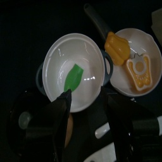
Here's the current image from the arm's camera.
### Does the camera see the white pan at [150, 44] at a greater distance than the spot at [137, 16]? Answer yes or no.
no

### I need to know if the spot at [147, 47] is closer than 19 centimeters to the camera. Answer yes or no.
no

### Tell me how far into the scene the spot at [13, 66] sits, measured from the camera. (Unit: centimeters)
Looks like 32.1 centimeters.

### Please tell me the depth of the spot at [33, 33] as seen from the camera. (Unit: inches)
Maybe 13.7 inches.

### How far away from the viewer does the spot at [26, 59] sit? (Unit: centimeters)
Close to 32.5 centimeters.

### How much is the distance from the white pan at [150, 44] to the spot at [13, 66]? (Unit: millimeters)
Best guess: 420 millimeters.

